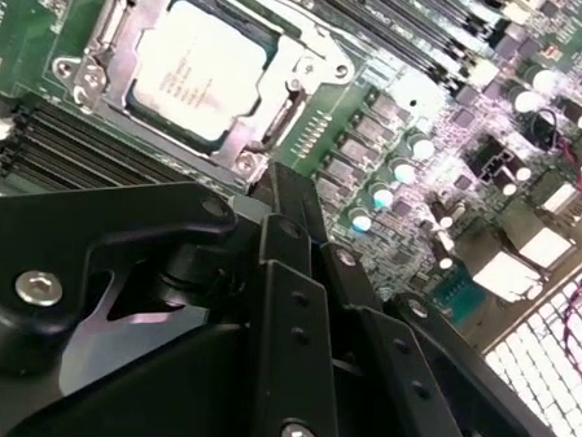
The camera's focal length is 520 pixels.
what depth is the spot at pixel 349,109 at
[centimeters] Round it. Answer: 21
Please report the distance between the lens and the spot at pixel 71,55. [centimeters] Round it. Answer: 20
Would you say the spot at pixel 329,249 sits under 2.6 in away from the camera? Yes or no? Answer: no
